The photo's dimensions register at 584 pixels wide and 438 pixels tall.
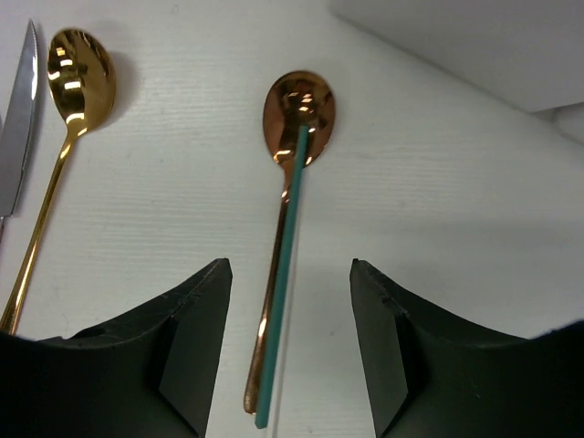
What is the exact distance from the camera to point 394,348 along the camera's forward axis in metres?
0.085

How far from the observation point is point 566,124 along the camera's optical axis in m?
0.198

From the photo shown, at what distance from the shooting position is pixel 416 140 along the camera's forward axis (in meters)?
0.208

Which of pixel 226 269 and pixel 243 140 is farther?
pixel 243 140

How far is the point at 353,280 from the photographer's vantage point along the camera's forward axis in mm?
145

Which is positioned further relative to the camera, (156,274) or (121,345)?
(156,274)

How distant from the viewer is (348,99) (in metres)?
0.206

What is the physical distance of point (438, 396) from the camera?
0.198ft

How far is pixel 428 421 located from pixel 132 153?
20.0cm

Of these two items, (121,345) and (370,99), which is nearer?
(121,345)

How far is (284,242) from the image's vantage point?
0.704ft

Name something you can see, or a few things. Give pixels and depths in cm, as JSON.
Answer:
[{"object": "thin teal stick", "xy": [285, 274], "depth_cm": 21.8}, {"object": "copper spoon", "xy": [301, 109], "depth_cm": 18.6}, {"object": "gold spoon", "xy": [80, 78], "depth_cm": 18.3}]

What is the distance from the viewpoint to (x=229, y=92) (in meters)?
0.206

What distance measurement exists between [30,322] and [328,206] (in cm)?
20.0

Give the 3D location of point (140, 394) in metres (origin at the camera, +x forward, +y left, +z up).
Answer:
(0.066, 0.027, -0.033)

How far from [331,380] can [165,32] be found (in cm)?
23.1

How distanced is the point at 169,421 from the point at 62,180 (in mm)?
184

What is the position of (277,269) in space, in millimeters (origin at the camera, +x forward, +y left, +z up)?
(218, 7, -32)
